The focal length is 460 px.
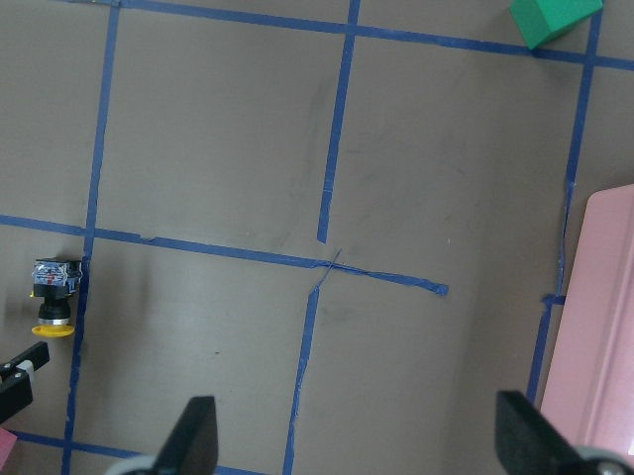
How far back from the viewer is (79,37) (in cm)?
47.0

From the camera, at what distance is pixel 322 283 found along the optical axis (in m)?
0.474

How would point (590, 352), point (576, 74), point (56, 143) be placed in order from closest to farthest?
point (590, 352) < point (576, 74) < point (56, 143)

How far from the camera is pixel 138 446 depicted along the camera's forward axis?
19.45 inches

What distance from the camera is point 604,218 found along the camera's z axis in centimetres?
41.4

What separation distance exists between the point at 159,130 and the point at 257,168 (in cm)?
10.8

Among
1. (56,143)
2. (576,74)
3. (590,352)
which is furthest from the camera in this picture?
(56,143)

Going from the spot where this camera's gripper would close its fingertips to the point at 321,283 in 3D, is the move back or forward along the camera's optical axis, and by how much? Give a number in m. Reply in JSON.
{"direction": "forward", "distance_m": 0.314}

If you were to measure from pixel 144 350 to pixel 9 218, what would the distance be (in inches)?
7.93

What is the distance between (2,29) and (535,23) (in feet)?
1.736

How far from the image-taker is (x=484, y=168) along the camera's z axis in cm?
45.8

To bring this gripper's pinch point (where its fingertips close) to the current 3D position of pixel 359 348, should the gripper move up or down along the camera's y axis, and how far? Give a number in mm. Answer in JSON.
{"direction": "down", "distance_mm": 56}

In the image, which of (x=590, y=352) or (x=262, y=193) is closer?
(x=590, y=352)

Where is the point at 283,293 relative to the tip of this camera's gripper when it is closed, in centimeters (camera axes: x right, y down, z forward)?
(-4.8, -0.1, 31.7)

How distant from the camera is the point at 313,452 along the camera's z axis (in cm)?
48.4

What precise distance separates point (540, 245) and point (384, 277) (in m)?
0.158

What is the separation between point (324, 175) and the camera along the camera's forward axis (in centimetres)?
46.7

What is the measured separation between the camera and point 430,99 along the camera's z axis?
0.456 metres

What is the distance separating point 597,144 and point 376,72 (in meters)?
0.229

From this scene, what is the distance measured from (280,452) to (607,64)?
512 millimetres

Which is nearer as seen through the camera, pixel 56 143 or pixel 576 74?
pixel 576 74

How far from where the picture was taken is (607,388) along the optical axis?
366mm

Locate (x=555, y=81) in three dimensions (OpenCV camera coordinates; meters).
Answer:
(0.232, -0.154, 0.449)

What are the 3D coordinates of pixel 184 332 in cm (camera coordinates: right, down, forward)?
(-14.1, 9.9, 48.5)

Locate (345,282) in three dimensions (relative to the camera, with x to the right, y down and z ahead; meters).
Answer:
(0.028, 0.045, 0.473)

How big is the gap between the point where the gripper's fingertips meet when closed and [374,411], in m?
0.344

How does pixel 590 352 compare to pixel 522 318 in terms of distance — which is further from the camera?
pixel 522 318
